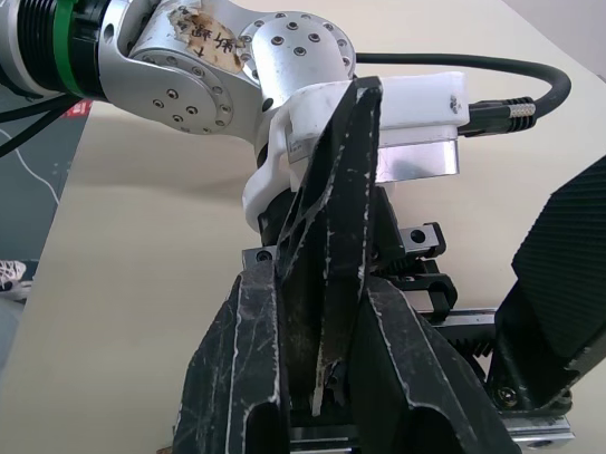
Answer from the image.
Prompt: Ranking pixel 516,126 and pixel 411,351 by distance from the camera, which comes out farther?
Response: pixel 516,126

Prompt: How far is pixel 170,124 away from pixel 111,138? A rough figure will do.
Response: 0.08 metres

Prompt: Camera distance of pixel 46,77? A rough figure will do.
Response: 0.21 metres

Prompt: Check if pixel 111,138 is closer to camera than pixel 395,316.
Response: nope

Prompt: depth check: pixel 170,124 beyond pixel 128,155?
Response: nope

Prompt: Kindly provide the distance between pixel 46,77 and pixel 128,155. A rough figure will do.
Response: 0.07 metres

Prompt: In the actual world, pixel 516,126 is how far from pixel 395,316? A rough figure will do.
Response: 0.09 metres

